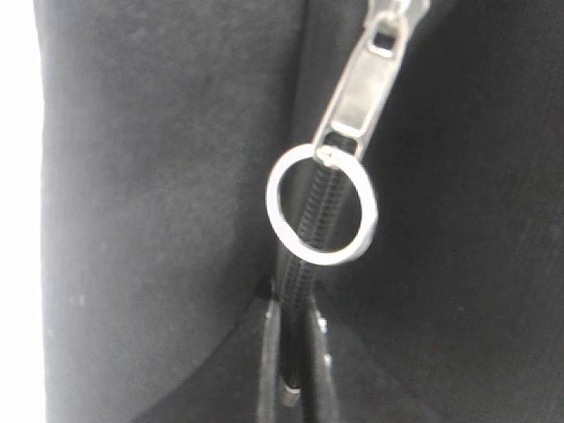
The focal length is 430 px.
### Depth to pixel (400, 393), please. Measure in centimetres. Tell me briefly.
Seen from the camera, pixel (400, 393) lies at a depth of 6.9 cm.

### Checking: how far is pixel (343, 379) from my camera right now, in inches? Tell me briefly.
Looking through the camera, pixel (343, 379) is about 2.9 in away.

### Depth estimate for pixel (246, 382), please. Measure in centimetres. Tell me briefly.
Seen from the camera, pixel (246, 382) lies at a depth of 7.1 cm.

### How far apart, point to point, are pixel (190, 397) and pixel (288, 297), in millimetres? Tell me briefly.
Straight-line distance, pixel (190, 397) to pixel (288, 297): 41 mm.

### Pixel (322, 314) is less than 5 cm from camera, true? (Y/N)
N

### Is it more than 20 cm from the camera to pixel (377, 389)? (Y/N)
N

